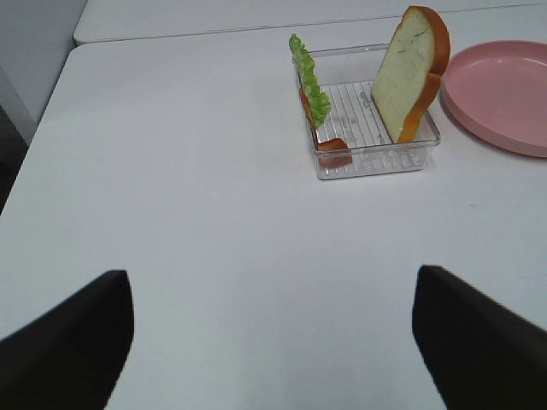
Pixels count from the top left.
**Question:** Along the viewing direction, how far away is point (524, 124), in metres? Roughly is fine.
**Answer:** 0.51 metres

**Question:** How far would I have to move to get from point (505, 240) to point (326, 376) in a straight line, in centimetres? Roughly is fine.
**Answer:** 22 centimetres

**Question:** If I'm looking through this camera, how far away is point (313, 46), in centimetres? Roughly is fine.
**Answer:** 65 centimetres

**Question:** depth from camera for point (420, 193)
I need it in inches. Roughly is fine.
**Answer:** 18 inches

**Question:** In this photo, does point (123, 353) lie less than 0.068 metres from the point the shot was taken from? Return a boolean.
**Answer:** false

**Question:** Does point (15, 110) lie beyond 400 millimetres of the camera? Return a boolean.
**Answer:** true

